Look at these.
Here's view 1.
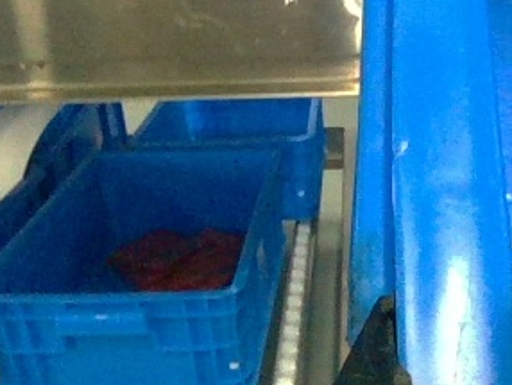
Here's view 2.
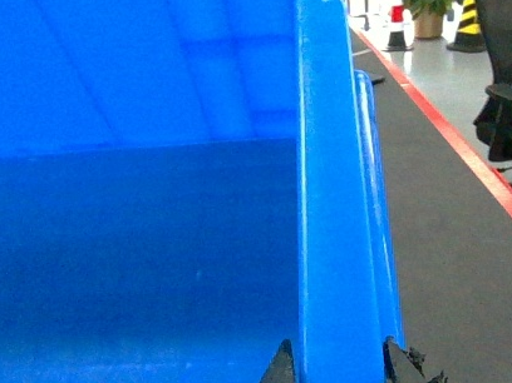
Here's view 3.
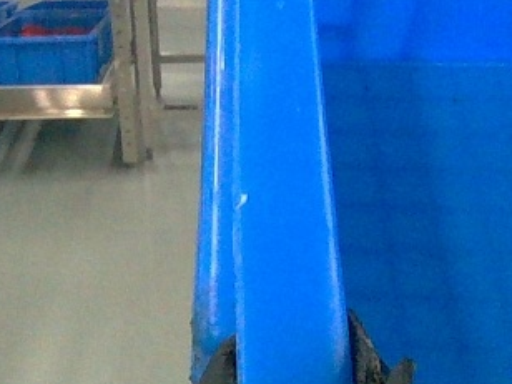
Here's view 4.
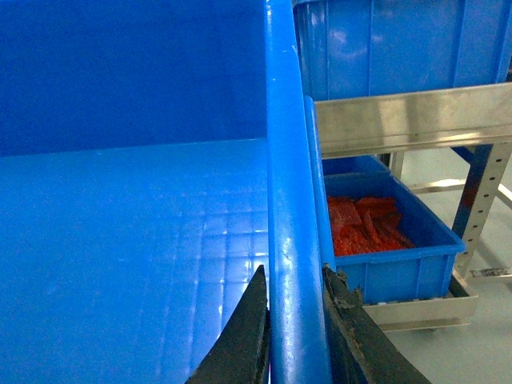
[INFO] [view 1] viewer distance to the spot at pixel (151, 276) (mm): 1147
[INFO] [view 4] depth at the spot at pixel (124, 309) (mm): 250
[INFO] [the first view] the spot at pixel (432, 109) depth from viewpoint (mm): 100
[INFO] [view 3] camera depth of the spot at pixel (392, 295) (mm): 268
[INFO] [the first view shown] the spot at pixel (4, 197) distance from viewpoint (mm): 1139
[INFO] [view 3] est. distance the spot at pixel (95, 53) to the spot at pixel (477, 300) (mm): 1828
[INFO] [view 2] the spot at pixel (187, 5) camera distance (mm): 254
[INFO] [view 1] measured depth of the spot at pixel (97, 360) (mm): 929
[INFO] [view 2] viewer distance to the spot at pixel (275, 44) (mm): 270
